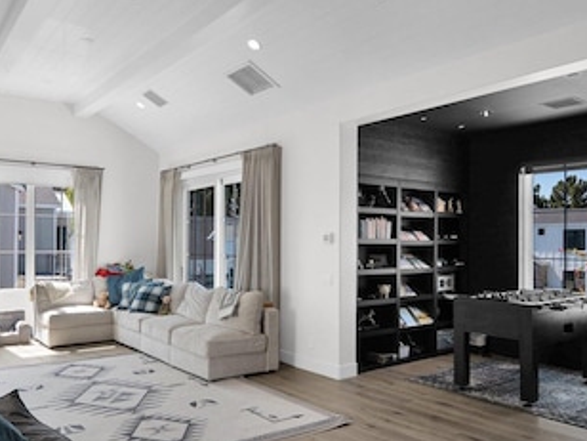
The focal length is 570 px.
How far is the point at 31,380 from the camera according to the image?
201 inches

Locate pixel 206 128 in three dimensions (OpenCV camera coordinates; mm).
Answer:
(-1090, -1134, 7207)

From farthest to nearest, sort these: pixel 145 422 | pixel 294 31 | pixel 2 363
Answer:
pixel 2 363 > pixel 294 31 > pixel 145 422

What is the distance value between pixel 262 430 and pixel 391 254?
9.43 ft

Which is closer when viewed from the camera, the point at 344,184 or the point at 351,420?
the point at 351,420

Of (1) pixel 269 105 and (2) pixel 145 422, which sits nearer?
(2) pixel 145 422

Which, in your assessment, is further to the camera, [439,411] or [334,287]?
[334,287]

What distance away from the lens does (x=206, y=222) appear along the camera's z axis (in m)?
7.91

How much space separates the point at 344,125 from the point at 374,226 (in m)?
1.15

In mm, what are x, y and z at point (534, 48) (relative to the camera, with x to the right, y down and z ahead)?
(1629, -1154, 3964)

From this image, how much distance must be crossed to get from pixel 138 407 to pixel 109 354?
7.34ft

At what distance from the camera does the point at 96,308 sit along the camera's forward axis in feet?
23.6

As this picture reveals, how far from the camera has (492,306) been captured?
15.6 feet

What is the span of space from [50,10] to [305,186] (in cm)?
275

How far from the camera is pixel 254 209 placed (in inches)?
252

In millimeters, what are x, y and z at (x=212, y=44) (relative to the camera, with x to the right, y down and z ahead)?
(-764, -1636, 5442)

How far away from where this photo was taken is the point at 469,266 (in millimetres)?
6885

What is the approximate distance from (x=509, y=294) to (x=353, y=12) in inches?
110

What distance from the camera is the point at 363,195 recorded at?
6.06 meters

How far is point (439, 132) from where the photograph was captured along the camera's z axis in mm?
6709

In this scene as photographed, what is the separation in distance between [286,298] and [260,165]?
58.7 inches

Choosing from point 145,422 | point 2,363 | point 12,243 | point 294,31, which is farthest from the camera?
point 12,243

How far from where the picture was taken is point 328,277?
5505mm
